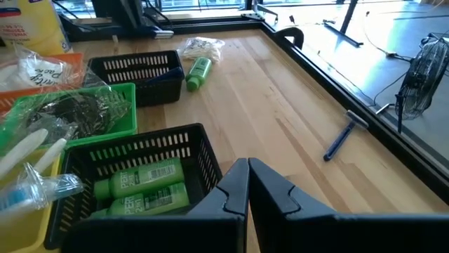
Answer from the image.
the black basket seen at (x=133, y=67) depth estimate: 43.4 cm
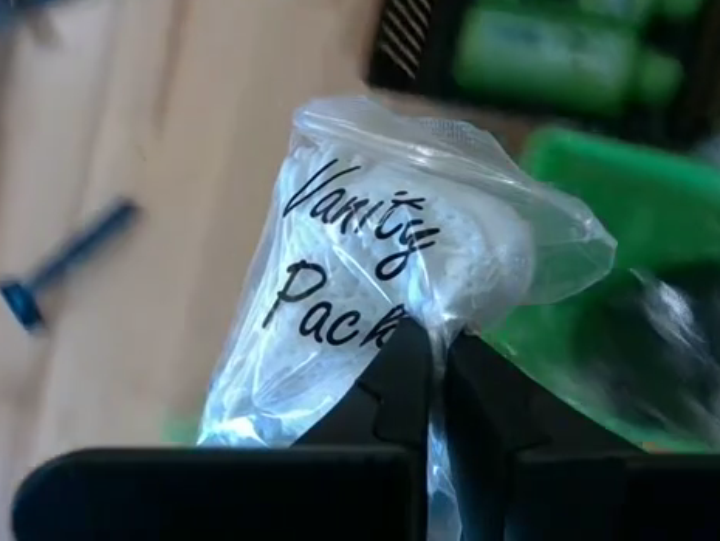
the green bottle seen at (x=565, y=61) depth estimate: 22.7 cm
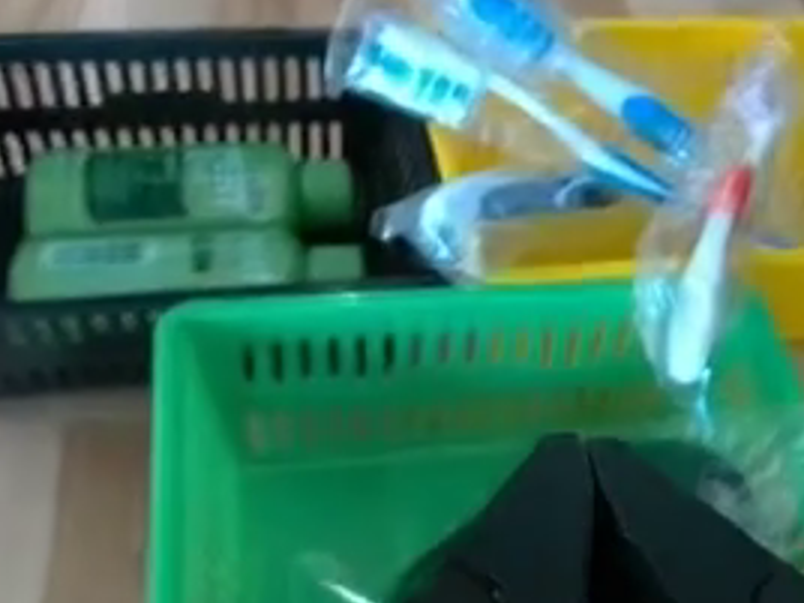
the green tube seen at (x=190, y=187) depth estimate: 29.9 cm
